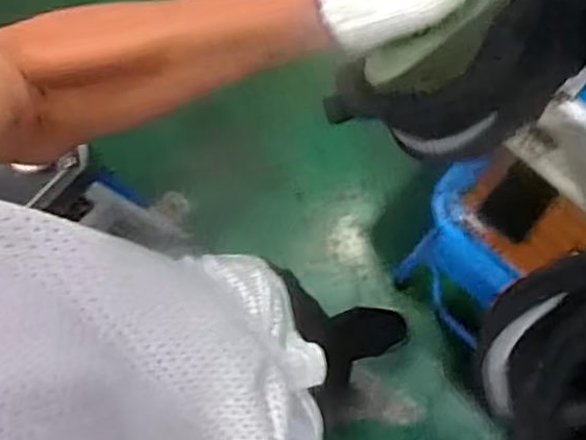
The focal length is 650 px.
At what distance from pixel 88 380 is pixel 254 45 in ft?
0.63

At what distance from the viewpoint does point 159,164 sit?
1557 mm

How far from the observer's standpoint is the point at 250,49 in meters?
0.39

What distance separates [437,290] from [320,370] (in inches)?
32.28

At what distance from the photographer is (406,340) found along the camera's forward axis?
1402mm

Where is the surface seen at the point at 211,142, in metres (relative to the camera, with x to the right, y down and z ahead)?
(-0.173, -0.184, 1.542)

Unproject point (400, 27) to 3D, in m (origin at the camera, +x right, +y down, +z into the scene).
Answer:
(0.060, -0.107, 0.346)

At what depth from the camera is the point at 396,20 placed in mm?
339

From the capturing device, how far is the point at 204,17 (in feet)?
1.26

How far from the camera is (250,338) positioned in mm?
466

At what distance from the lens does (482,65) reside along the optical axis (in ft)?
1.22

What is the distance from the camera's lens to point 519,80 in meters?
0.39

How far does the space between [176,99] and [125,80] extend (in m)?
0.03

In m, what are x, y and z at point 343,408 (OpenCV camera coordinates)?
(0.120, 0.381, 1.425)

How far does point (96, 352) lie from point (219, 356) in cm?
11.0

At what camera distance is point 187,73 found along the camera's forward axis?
411 millimetres
